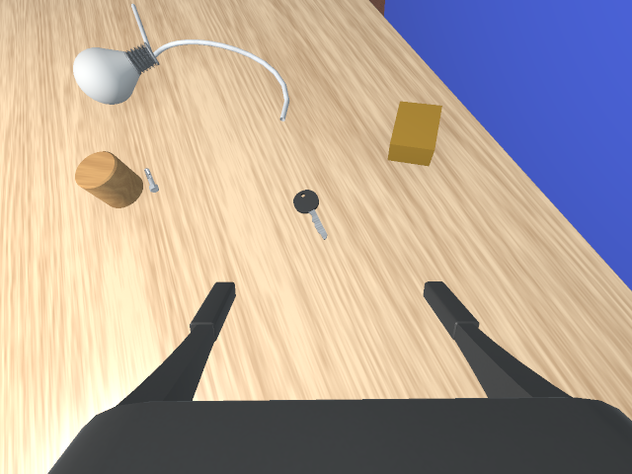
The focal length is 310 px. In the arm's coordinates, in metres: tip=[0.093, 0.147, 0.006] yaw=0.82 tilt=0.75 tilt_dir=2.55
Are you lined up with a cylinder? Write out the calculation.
Cylinder: pixel (109, 180)
Going straight down, the gripper lands at: (341, 319)
Gap right in the image ≈ -0.200 m
Gap up in the image ≈ 0.122 m
Image right, in the arm's axes = (cos(yaw), sin(yaw)) = (cos(0.82), sin(0.82)) = (0.682, 0.731)
Image up, in the arm's axes = (-sin(yaw), cos(yaw)) = (-0.731, 0.682)
Move = gap right × image right + gap up × image up = -0.200 × (0.682, 0.731) + 0.122 × (-0.731, 0.682) = (-0.226, -0.063) m
New position = tip + move = (0.093, 0.147) + (-0.226, -0.063) = (-0.133, 0.084) m
Distance to move = √((-0.226)² + (-0.063)²) = 0.235 m
Lined up (within 0.02 m)? 0.235 ≥ 0.02, so no
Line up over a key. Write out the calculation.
Key: pixel (309, 207)
Going straight down, the gripper lands at: (341, 319)
Gap right in the image ≈ -0.025 m
Gap up in the image ≈ 0.099 m
Image right, in the arm's axes = (cos(yaw), sin(yaw)) = (cos(0.82), sin(0.82)) = (0.682, 0.731)
Image up, in the arm's axes = (-sin(yaw), cos(yaw)) = (-0.731, 0.682)
Move = gap right × image right + gap up × image up = -0.025 × (0.682, 0.731) + 0.099 × (-0.731, 0.682) = (-0.089, 0.049) m
New position = tip + move = (0.093, 0.147) + (-0.089, 0.049) = (0.004, 0.196) m
Distance to move = √((-0.089)² + 0.049²) = 0.102 m
Lined up already (within 0.02 m)? 0.102 ≥ 0.02, so no
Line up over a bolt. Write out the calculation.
Bolt: pixel (151, 182)
Going straight down, the gripper lands at: (341, 319)
Gap right in the image ≈ -0.184 m
Gap up in the image ≈ 0.139 m
Image right, in the arm's axes = (cos(yaw), sin(yaw)) = (cos(0.82), sin(0.82)) = (0.682, 0.731)
Image up, in the arm's axes = (-sin(yaw), cos(yaw)) = (-0.731, 0.682)
Move = gap right × image right + gap up × image up = -0.184 × (0.682, 0.731) + 0.139 × (-0.731, 0.682) = (-0.227, -0.040) m
New position = tip + move = (0.093, 0.147) + (-0.227, -0.040) = (-0.134, 0.107) m
Distance to move = √((-0.227)² + (-0.040)²) = 0.230 m
Lined up already (within 0.02 m)? 0.230 ≥ 0.02, so no
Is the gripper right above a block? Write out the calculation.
Block: pixel (415, 133)
Going straight down, the gripper lands at: (341, 319)
Gap right in the image ≈ 0.073 m
Gap up in the image ≈ 0.154 m
Image right, in the arm's axes = (cos(yaw), sin(yaw)) = (cos(0.82), sin(0.82)) = (0.682, 0.731)
Image up, in the arm's axes = (-sin(yaw), cos(yaw)) = (-0.731, 0.682)
Move = gap right × image right + gap up × image up = 0.073 × (0.682, 0.731) + 0.154 × (-0.731, 0.682) = (-0.063, 0.158) m
New position = tip + move = (0.093, 0.147) + (-0.063, 0.158) = (0.030, 0.305) m
Distance to move = √((-0.063)² + 0.158²) = 0.170 m
Lined up (within 0.02 m)? 0.170 ≥ 0.02, so no
